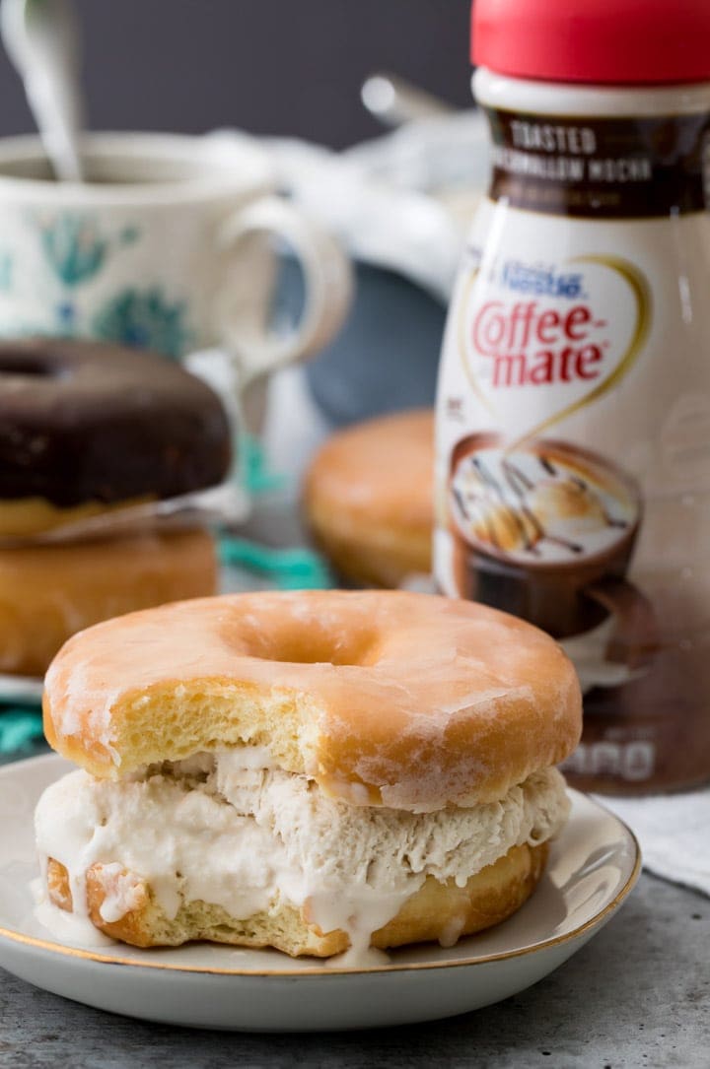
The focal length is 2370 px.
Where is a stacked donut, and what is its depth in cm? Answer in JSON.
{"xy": [305, 769], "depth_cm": 43.1}
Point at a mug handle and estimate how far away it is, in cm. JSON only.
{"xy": [260, 279], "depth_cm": 67.2}
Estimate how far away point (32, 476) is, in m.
0.542
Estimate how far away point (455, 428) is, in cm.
51.7
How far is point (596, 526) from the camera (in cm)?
50.6
